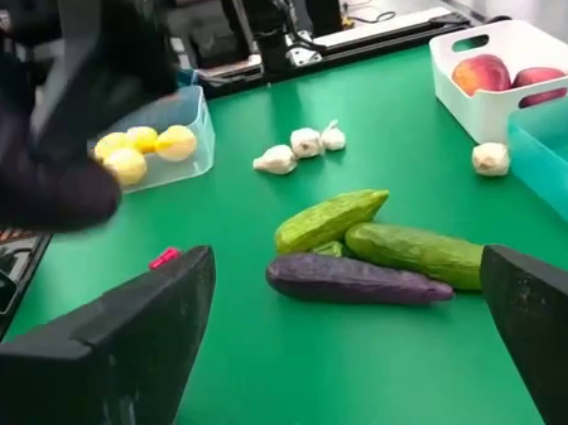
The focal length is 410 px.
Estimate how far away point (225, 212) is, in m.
0.541
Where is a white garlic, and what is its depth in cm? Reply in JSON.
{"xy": [490, 153], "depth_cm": 47.5}
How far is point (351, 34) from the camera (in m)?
0.932
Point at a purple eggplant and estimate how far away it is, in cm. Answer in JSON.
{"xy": [313, 278], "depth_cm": 37.7}
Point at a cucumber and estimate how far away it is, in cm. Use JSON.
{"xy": [400, 247], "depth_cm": 38.8}
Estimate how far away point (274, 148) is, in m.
0.585
